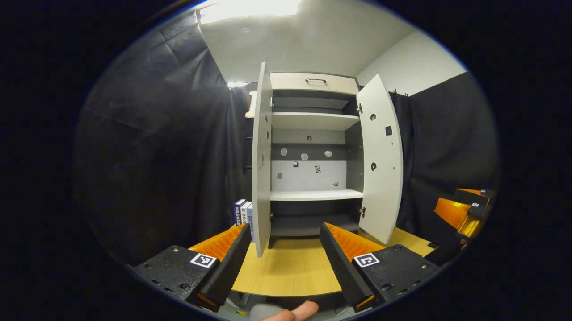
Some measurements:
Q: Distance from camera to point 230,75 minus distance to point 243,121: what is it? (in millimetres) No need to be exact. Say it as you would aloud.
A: two hundred forty-five millimetres
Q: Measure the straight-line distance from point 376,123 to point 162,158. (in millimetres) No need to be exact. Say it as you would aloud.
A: one thousand twenty-five millimetres
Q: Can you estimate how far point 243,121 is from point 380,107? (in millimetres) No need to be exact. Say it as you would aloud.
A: nine hundred twenty-five millimetres
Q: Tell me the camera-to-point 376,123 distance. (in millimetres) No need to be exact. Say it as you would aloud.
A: four hundred forty-six millimetres
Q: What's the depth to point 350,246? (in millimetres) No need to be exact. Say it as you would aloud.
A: ninety-three millimetres
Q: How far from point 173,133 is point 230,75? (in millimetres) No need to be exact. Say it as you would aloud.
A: one thousand one hundred sixty-four millimetres
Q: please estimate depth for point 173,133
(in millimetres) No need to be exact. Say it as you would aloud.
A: six hundred thirteen millimetres
